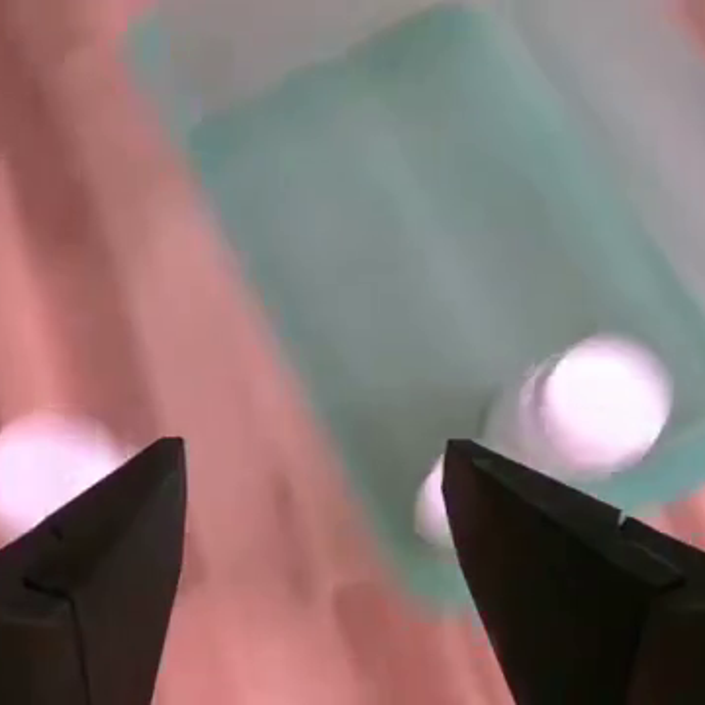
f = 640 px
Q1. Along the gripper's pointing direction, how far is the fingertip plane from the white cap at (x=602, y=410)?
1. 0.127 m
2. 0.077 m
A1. 2

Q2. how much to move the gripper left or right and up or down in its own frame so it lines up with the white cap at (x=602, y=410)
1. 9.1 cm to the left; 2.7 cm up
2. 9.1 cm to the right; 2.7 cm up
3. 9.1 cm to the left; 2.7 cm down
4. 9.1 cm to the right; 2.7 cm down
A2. 4

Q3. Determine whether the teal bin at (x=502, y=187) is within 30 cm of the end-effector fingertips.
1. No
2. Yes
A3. 2

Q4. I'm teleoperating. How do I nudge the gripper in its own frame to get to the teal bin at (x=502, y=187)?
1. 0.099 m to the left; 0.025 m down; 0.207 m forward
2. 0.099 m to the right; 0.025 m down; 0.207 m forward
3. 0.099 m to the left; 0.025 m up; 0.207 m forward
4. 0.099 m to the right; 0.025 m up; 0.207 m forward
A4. 4

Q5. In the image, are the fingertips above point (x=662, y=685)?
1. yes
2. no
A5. 1

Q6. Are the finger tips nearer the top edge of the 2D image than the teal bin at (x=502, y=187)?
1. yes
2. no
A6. 2

